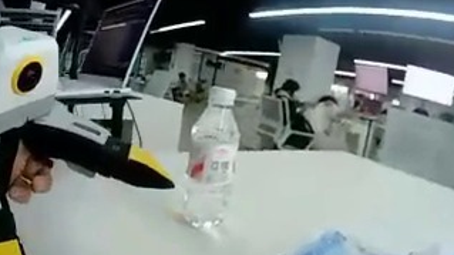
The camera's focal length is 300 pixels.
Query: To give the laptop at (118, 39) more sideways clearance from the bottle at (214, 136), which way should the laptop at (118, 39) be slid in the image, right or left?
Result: Left.
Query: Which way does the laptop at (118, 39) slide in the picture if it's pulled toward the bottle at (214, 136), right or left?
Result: Right.
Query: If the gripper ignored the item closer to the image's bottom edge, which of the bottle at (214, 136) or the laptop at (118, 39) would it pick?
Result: The laptop.
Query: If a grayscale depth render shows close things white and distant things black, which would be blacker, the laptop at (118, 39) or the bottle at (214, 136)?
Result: The laptop.
